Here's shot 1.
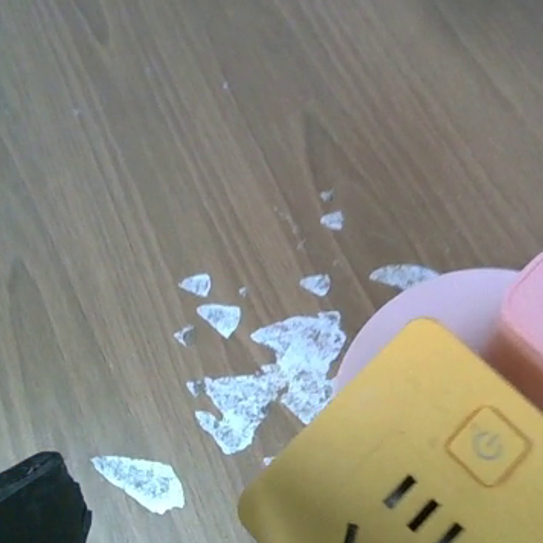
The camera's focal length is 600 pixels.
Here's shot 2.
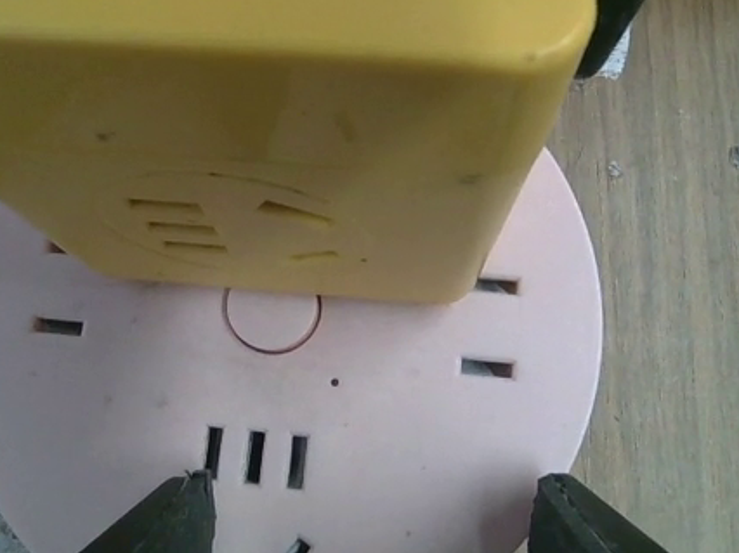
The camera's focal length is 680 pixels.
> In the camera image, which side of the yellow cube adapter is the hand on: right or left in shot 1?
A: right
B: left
B
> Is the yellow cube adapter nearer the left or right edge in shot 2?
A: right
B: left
B
